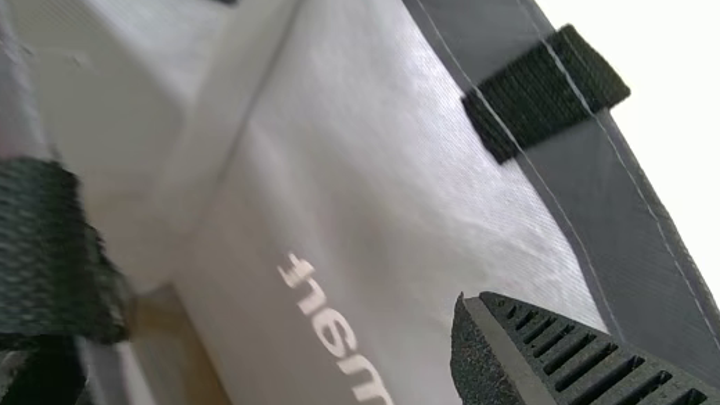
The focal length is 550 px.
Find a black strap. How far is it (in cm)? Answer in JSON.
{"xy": [560, 82], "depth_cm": 15.7}
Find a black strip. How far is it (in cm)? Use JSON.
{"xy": [474, 11], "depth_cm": 16.6}
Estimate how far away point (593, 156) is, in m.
0.162
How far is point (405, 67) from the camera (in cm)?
19.3
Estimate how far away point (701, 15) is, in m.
0.364
